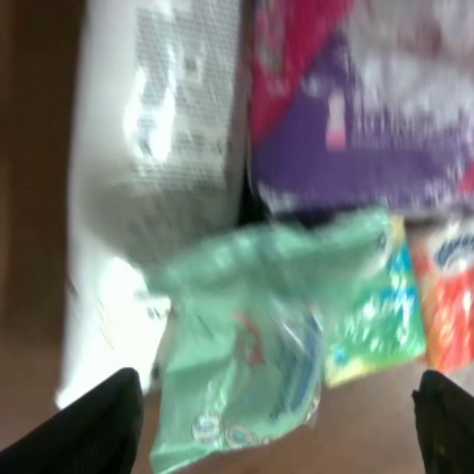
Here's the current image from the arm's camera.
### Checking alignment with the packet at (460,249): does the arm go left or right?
right

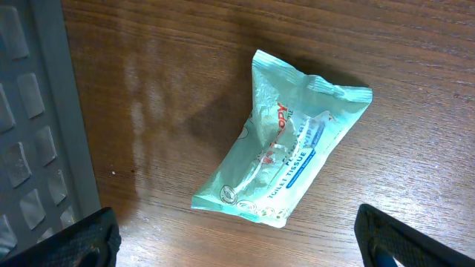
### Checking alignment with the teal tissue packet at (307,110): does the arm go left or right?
right

